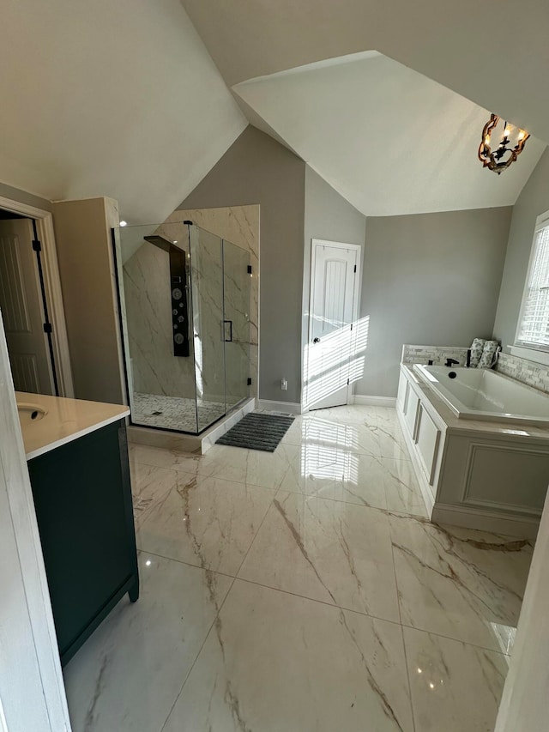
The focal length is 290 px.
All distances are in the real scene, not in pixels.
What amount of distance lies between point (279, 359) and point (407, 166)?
247 centimetres

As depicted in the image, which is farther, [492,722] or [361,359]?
[361,359]

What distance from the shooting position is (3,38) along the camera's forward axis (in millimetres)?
1555

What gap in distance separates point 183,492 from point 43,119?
2748 mm

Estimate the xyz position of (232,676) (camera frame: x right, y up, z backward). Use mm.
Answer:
(-151, -1107, -1024)

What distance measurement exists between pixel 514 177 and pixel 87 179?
407 centimetres

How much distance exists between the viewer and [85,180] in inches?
99.7

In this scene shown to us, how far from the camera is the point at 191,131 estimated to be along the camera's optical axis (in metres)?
2.77

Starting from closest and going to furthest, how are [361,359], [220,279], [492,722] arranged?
[492,722] < [220,279] < [361,359]

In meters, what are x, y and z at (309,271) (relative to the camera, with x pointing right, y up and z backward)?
(0.41, 1.11, -3.37)

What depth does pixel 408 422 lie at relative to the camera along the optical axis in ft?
9.51

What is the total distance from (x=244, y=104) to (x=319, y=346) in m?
2.54

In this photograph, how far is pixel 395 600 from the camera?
1301 millimetres

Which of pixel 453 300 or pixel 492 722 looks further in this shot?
pixel 453 300

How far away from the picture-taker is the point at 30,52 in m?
1.65

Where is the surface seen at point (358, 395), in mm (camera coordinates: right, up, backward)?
(1181, -408, -4016)

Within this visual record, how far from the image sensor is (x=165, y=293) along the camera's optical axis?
11.7ft

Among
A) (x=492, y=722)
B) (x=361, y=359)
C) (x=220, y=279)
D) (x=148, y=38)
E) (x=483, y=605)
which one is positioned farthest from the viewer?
(x=361, y=359)

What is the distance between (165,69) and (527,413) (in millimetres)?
3807

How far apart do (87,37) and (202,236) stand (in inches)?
59.1

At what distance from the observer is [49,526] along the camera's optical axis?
2.91ft

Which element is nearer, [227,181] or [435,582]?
[435,582]

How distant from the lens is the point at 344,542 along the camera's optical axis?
1618 millimetres
